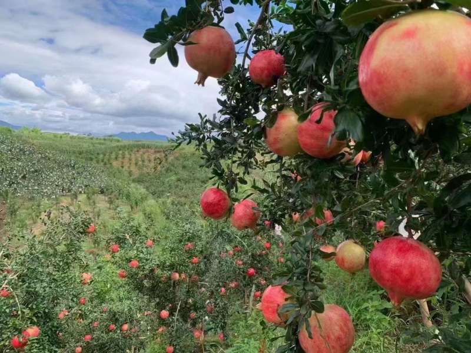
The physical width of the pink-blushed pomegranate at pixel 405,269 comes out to 98 millimetres.
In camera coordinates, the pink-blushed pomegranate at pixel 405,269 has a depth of 601 millimetres.
